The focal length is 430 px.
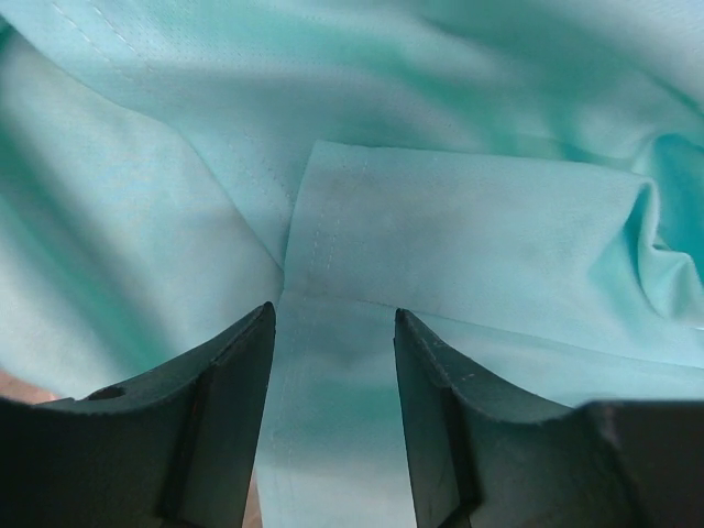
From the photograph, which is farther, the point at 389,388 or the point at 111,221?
the point at 389,388

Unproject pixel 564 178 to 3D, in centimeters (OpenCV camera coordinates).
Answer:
(7.5, -3.1, 14.9)

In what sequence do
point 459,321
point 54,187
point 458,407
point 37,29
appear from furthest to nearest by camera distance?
point 459,321 > point 54,187 > point 37,29 > point 458,407

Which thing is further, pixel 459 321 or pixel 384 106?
pixel 459 321

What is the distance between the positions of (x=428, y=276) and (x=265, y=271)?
60 millimetres

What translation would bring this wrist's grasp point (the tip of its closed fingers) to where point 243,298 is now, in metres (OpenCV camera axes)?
(-0.033, -0.006, 0.009)

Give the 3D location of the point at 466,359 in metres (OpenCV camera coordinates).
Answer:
(0.027, 0.021, 0.098)

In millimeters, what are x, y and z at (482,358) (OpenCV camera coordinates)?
(54, 37, 176)

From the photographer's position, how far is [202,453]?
8.1cm

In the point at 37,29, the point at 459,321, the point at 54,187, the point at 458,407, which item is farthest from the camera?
the point at 459,321

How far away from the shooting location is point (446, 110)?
14.2 centimetres

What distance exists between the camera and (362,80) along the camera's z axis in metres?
0.132

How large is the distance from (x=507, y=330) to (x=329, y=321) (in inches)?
2.84

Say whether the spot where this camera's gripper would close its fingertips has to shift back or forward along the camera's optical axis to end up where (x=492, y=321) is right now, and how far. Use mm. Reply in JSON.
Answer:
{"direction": "forward", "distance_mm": 21}

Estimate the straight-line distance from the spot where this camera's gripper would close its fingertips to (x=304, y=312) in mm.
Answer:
17

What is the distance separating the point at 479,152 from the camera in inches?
5.90

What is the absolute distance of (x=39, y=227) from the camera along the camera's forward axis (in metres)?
0.137

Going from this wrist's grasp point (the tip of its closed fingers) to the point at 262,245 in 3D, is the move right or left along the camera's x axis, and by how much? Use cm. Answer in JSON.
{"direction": "left", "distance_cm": 2.5}

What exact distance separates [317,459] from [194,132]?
133 mm

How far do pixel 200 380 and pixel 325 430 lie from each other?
103 millimetres

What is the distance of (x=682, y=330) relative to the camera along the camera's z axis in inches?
7.21

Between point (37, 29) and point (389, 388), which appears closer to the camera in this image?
point (37, 29)

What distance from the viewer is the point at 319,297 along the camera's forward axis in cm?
16.0

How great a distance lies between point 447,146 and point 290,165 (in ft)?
0.176

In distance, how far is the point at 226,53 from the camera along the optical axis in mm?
116

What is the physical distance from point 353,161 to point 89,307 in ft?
0.347

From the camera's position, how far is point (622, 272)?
6.59 inches
